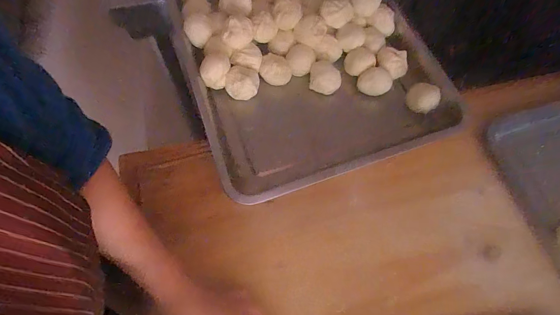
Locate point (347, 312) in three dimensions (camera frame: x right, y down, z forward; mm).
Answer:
(88, 203, 414)

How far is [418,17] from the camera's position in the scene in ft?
1.850

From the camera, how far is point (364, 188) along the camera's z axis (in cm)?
49.0

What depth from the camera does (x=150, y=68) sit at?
511 millimetres

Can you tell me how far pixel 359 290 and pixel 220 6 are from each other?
521 mm

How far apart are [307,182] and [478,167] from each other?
297 millimetres

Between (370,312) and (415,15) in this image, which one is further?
(415,15)

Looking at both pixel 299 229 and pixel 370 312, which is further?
pixel 299 229

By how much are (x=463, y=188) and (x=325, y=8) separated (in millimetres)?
364

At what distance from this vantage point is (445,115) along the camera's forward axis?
50.4 cm

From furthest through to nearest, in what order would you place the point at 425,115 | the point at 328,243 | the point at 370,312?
the point at 425,115
the point at 328,243
the point at 370,312

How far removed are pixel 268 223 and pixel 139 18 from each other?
426mm

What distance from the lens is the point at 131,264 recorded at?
1.122ft

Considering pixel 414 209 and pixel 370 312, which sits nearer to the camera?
pixel 370 312

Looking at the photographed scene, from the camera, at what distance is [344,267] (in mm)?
445

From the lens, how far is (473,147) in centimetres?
52.1

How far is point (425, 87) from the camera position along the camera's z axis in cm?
52.1

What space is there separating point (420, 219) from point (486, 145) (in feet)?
0.583

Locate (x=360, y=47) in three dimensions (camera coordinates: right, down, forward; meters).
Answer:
(0.137, -0.186, 0.537)

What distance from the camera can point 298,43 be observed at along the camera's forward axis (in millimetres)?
526

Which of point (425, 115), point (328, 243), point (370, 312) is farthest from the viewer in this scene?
point (425, 115)

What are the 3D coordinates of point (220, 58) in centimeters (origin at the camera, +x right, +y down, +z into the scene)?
(-9.4, -15.7, 50.1)

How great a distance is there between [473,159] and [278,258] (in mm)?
355
